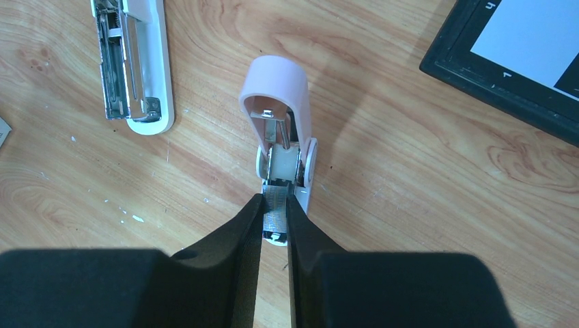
The small pink stapler at 274,97 lies at roughly 9.5 cm from the camera.
